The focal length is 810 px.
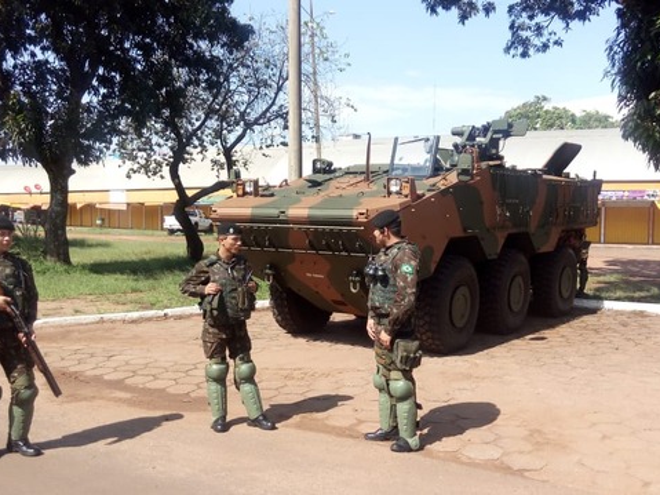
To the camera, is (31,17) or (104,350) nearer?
(104,350)

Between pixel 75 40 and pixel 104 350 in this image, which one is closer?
pixel 104 350

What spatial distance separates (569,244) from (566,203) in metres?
0.80

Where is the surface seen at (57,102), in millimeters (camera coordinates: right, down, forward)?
(-5436, -2883, 16143)

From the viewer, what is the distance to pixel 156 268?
17426 mm

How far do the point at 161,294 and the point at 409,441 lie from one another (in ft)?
28.6

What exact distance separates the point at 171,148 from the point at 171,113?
2120 millimetres

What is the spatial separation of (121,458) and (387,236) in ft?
7.20

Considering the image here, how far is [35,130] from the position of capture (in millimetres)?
15278

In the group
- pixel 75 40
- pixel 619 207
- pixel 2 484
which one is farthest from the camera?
pixel 619 207

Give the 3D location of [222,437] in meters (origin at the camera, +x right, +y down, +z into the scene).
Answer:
(-0.74, 1.30, 5.53)

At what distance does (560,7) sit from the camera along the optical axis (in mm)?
14377

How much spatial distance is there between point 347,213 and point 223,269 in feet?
6.44

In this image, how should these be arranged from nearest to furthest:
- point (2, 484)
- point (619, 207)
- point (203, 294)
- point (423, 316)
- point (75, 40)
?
point (2, 484)
point (203, 294)
point (423, 316)
point (75, 40)
point (619, 207)

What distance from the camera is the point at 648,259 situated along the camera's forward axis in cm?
2328

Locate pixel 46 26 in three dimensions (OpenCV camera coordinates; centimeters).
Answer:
(-548, -426, 1566)

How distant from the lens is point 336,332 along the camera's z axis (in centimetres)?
967

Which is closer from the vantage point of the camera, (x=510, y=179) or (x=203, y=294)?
(x=203, y=294)

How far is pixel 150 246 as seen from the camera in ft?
87.5

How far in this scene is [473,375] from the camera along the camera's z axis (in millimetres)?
7229

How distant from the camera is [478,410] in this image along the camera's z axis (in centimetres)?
611

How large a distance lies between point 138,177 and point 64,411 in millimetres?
42032

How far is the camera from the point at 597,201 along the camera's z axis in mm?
11848
